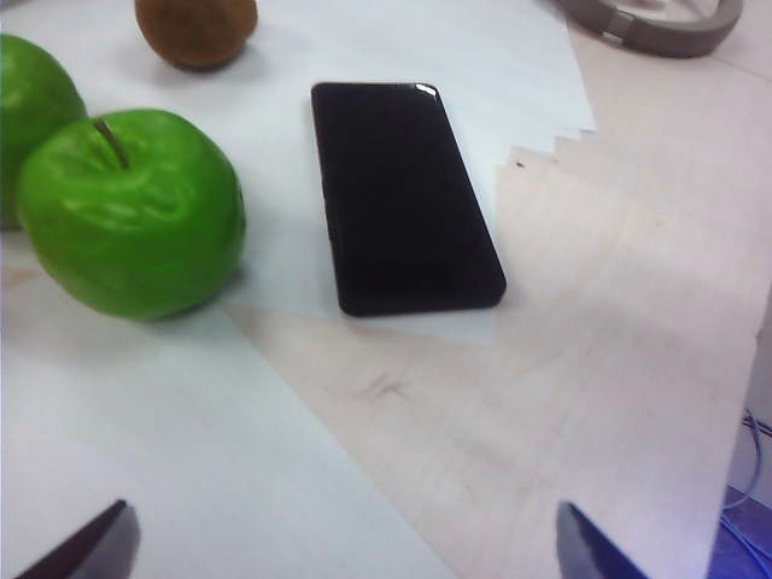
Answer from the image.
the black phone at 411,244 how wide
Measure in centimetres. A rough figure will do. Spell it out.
eight centimetres
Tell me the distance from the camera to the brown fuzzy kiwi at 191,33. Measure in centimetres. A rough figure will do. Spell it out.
thirty-one centimetres
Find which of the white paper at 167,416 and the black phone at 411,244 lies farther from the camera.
the black phone
